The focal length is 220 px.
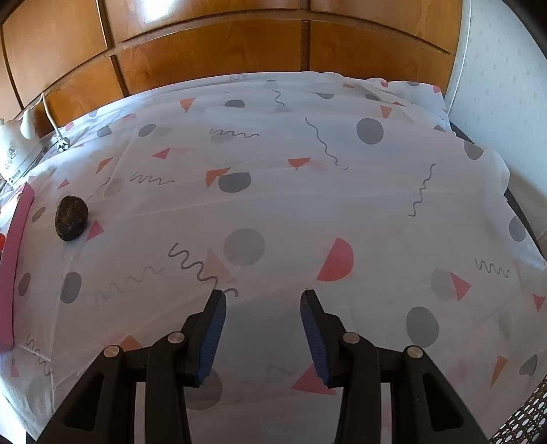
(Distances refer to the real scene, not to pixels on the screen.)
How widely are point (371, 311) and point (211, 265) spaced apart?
0.380ft

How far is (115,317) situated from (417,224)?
0.26m

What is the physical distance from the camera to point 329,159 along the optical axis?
0.23m

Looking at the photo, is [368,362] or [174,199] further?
[174,199]

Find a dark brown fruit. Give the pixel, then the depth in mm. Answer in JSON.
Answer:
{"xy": [71, 218], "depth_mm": 156}

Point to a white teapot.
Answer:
(12, 150)

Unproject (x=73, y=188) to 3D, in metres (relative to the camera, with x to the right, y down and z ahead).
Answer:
(-0.280, -0.053, 0.216)

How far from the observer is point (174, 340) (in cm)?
6.8

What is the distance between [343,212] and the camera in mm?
181

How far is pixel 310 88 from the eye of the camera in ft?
1.16

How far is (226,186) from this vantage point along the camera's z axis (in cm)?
20.3

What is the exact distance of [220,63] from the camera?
0.35 metres

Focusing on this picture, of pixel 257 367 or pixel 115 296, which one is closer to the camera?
pixel 257 367

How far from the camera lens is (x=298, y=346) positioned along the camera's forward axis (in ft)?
0.38

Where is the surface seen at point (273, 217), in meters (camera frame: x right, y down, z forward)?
(0.000, -0.003, 0.178)

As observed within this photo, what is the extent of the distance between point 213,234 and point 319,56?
1.366 ft

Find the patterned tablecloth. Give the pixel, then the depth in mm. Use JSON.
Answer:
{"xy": [304, 201], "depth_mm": 189}

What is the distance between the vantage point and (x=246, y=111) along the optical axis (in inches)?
11.41

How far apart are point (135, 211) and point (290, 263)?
0.15 meters

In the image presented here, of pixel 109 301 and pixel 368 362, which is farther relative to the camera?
pixel 109 301
